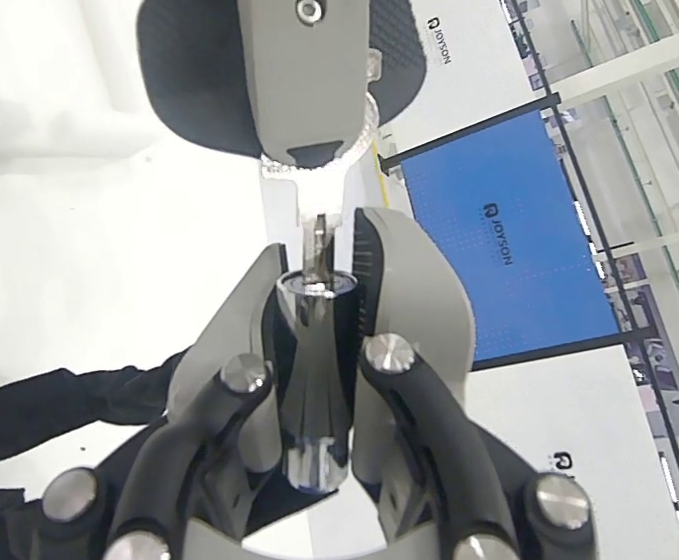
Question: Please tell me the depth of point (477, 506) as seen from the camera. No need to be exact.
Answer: 7 cm

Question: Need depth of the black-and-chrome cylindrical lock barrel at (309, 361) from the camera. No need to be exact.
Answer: 11 cm

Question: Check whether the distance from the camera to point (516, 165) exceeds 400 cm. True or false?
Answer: false

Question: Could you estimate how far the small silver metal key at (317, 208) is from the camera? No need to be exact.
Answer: 10 cm

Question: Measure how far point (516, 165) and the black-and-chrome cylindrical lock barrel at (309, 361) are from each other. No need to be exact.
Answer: 323 cm

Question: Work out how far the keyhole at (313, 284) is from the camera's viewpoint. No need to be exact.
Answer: 11 cm

